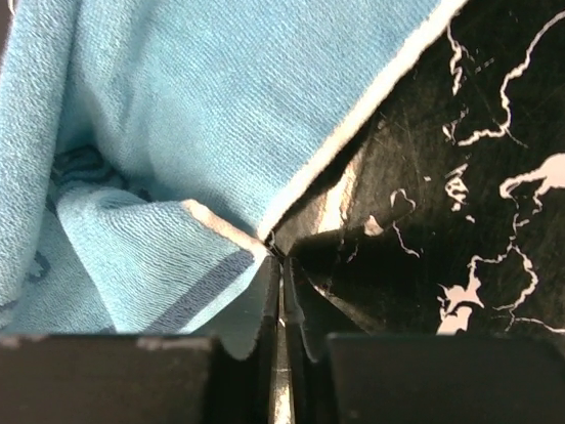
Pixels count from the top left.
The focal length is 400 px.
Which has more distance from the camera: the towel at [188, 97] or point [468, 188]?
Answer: the towel at [188, 97]
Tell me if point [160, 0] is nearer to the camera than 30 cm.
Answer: yes
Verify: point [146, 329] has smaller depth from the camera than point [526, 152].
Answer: no
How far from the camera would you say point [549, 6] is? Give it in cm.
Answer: 10.4 cm or so.
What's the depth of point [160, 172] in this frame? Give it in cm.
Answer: Roughly 17.0 cm.
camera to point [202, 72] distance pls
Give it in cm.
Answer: I'd say 14.8 cm.
